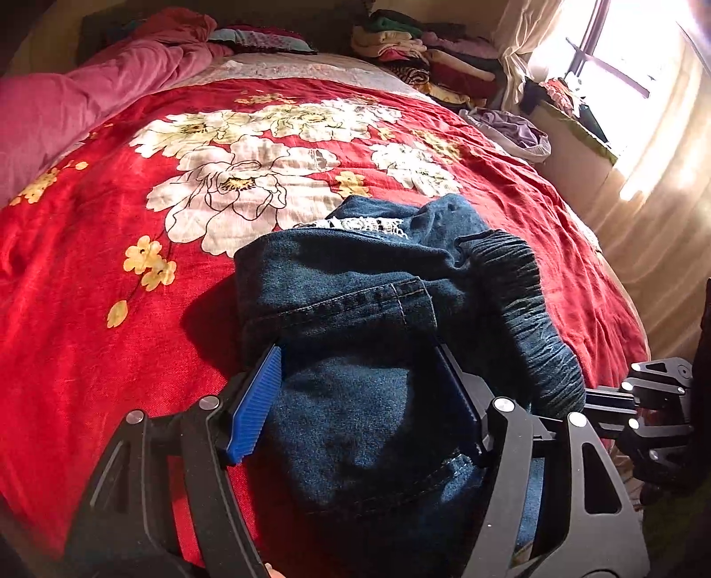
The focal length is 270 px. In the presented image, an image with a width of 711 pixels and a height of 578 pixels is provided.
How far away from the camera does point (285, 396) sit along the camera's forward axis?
3.91 inches

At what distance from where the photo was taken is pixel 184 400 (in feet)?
0.334

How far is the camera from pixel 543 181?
351 millimetres

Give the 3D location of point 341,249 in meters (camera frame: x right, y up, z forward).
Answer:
(-0.006, 0.016, 0.125)

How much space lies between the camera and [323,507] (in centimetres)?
7.6

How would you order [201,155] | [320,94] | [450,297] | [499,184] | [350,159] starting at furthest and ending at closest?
[320,94] > [499,184] > [350,159] > [201,155] > [450,297]

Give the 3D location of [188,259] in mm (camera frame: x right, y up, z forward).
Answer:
(-102, 15, 145)

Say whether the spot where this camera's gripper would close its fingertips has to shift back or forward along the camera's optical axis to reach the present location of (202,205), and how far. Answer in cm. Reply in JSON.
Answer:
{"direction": "forward", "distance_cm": 4.3}

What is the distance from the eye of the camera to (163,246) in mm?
145

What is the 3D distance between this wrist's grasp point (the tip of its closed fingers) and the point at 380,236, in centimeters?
6.0

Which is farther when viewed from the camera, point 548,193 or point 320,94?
point 320,94

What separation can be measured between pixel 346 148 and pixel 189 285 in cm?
21.6

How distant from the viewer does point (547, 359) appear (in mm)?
99

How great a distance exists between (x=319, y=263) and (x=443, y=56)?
5.878ft

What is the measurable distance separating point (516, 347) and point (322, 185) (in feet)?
0.613

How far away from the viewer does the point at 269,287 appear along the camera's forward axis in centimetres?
11.5

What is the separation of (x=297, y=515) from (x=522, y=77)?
2.132 m

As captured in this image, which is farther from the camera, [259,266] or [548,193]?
[548,193]

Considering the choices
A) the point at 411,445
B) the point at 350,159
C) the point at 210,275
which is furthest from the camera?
the point at 350,159

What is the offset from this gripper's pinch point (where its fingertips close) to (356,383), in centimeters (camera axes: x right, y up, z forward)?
(0.1, -0.3, -3.2)

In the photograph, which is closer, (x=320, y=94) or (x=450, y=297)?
(x=450, y=297)

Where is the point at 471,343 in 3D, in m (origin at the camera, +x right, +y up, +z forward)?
(0.053, -0.028, 0.115)

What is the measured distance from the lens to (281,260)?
4.74 inches

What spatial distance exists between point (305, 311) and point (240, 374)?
0.037m

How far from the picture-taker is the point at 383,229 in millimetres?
162

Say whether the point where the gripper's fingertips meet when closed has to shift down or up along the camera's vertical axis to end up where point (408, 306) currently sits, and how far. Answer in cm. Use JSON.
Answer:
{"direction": "up", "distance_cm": 2.6}

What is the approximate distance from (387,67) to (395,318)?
5.544 ft
